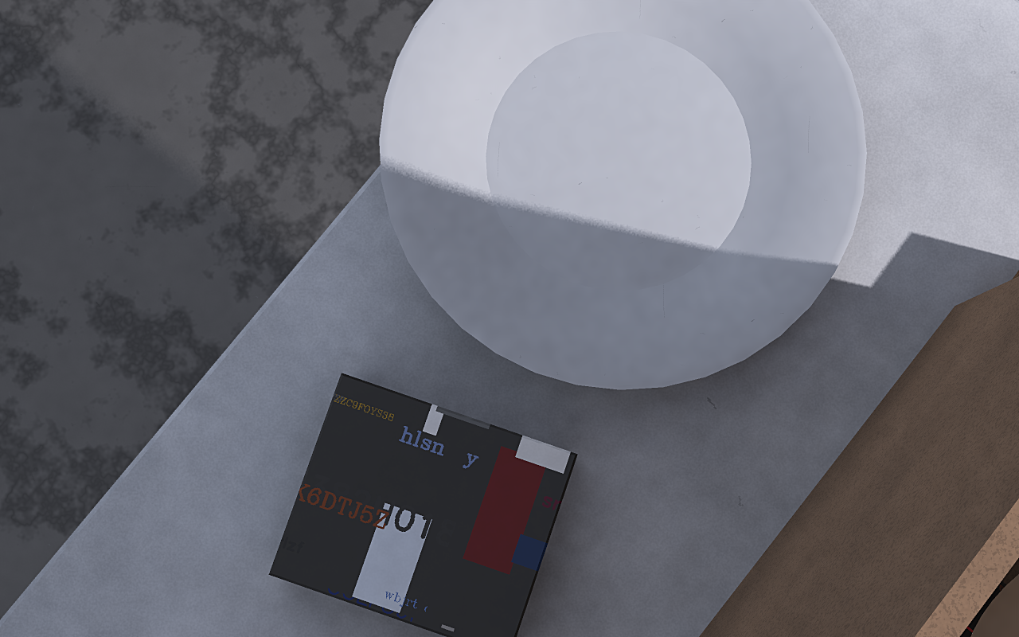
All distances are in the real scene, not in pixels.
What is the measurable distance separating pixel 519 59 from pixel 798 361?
0.483ft

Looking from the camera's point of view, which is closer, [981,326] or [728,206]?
[981,326]

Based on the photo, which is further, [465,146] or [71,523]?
[71,523]

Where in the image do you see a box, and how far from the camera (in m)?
(423, 513), 0.495 m

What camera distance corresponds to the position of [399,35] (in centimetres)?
131.9

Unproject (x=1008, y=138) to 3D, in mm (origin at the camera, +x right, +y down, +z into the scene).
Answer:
(181, -65, 544)

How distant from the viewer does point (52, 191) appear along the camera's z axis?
1.296 metres

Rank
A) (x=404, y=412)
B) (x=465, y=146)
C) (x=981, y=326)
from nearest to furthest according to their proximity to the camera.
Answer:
(x=981, y=326), (x=404, y=412), (x=465, y=146)

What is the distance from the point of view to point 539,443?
0.499 meters

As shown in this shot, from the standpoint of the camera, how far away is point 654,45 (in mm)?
543

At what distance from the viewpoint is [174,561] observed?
0.520 m

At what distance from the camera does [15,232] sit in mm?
1291

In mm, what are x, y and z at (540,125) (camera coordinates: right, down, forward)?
(11, -69, 538)

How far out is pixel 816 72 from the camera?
527 mm

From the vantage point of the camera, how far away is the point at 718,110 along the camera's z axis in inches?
21.26

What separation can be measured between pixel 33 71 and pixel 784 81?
940 mm

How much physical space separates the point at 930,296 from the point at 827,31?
3.98 inches

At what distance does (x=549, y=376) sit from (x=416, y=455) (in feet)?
0.171
